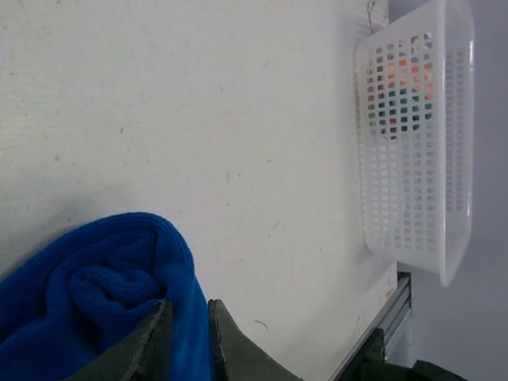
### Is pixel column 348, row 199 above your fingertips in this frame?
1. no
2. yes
2.

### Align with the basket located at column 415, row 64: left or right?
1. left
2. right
2.

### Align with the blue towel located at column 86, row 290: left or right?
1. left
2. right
1.

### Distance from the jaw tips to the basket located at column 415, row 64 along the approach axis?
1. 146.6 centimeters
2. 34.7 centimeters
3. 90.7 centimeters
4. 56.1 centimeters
2.

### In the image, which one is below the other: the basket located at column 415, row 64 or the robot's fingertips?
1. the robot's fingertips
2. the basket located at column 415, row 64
1.

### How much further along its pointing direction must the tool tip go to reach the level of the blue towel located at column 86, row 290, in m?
0.016 meters

